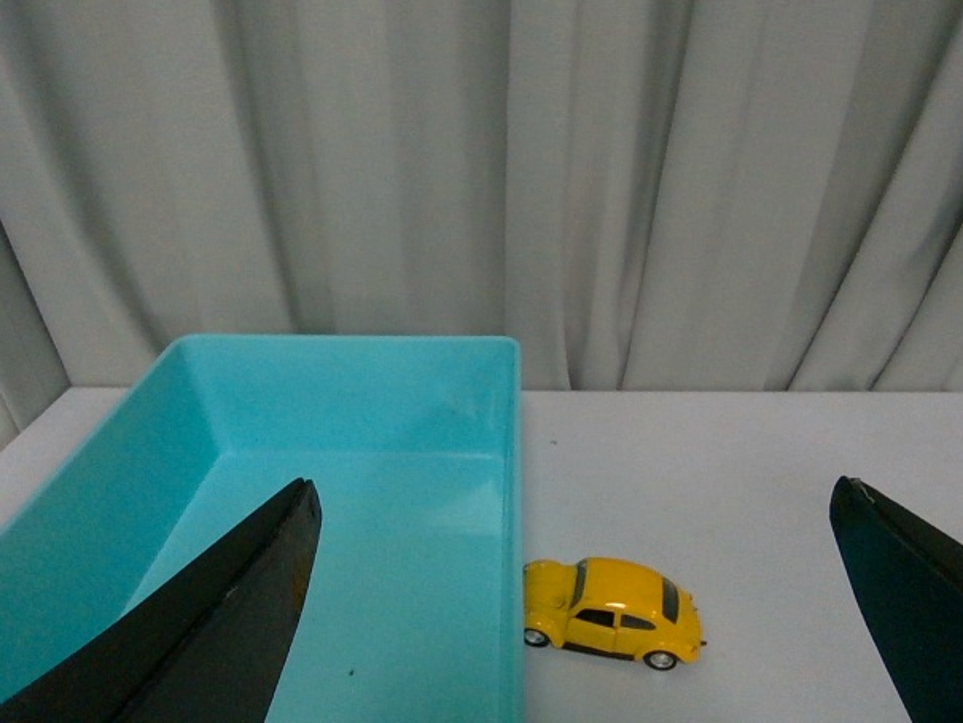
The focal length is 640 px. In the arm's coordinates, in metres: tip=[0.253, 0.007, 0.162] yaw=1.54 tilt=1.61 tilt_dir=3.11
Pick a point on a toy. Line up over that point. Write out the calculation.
Toy: at (610, 607)
Going straight down, the gripper lands: below the image
Error right in the image ≈ 0.051 m
Error up in the image ≈ 0.153 m
Image right, in the arm's axes = (cos(yaw), sin(yaw)) = (cos(1.54), sin(1.54)) = (0.031, 1.000)
Image up, in the arm's axes = (-sin(yaw), cos(yaw)) = (-1.000, 0.031)
Move = error right * image right + error up * image up = 0.051 * (0.031, 1.000) + 0.153 * (-1.000, 0.031) = (-0.151, 0.056) m
New position = tip + move = (0.253, 0.007) + (-0.151, 0.056) = (0.102, 0.063) m
Length of the move = sqrt((-0.151)^2 + 0.056^2) = 0.161 m
Lined up before moving (within 0.02 m)? 0.161 >= 0.02, so no
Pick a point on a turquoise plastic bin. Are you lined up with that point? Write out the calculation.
Turquoise plastic bin: at (401, 427)
Going straight down, the gripper lands: below the image
Error right in the image ≈ -0.082 m
Error up in the image ≈ 0.318 m
Image right, in the arm's axes = (cos(yaw), sin(yaw)) = (cos(1.54), sin(1.54)) = (0.031, 1.000)
Image up, in the arm's axes = (-sin(yaw), cos(yaw)) = (-1.000, 0.031)
Move = error right * image right + error up * image up = -0.082 * (0.031, 1.000) + 0.318 * (-1.000, 0.031) = (-0.321, -0.072) m
New position = tip + move = (0.253, 0.007) + (-0.321, -0.072) = (-0.068, -0.065) m
Length of the move = sqrt((-0.321)^2 + (-0.072)^2) = 0.329 m
Lined up (within 0.02 m)? 0.329 >= 0.02, so no
